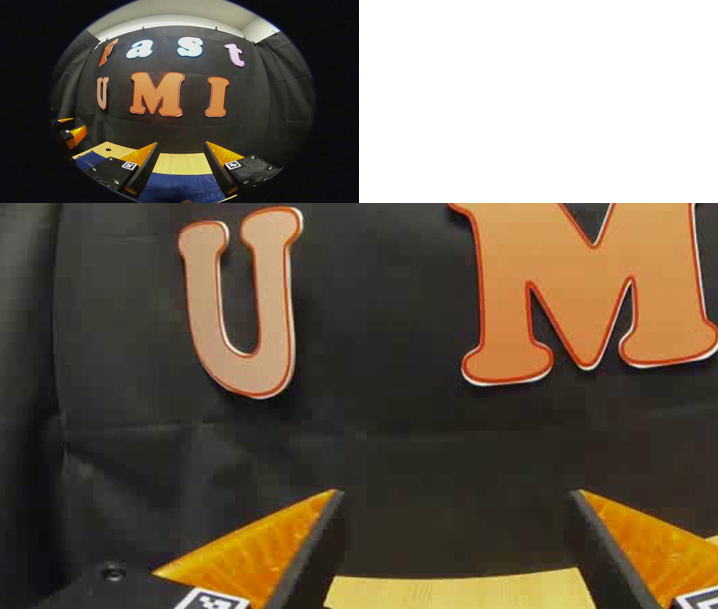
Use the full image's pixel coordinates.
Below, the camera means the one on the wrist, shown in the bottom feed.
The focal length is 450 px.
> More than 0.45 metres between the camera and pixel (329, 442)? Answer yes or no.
yes
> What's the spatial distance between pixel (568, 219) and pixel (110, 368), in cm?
87.6
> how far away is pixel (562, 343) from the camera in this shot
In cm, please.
57.3
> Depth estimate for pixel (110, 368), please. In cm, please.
78.2
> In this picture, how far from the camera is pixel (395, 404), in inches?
26.7
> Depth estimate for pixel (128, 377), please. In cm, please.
77.7
